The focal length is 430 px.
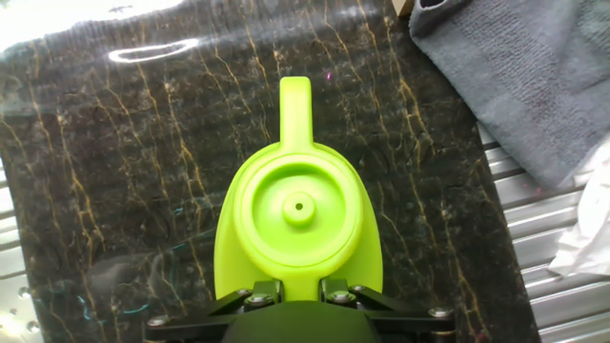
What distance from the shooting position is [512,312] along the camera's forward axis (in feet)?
1.80

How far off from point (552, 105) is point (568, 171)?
8.4cm

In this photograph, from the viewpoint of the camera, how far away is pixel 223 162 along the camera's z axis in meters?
0.56

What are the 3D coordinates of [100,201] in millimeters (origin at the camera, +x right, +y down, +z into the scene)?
(-270, 44, 563)

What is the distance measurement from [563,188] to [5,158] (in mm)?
722

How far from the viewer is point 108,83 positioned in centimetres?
56.6

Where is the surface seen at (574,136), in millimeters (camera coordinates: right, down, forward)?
(327, -38, 532)

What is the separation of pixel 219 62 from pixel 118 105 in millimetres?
143

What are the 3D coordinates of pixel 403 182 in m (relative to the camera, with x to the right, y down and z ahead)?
(0.123, 0.019, 0.553)

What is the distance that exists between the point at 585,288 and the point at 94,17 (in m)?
0.72

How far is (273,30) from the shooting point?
56.1cm

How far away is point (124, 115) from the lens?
564mm

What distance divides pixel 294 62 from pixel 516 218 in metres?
0.35

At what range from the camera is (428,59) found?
1.818 ft

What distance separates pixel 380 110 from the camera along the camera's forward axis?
55.5 centimetres

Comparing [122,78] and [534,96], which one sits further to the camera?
[122,78]

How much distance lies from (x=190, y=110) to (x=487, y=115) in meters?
0.38

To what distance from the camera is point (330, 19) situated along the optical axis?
22.02 inches

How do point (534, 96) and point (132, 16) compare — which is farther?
point (132, 16)

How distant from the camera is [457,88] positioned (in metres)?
0.54
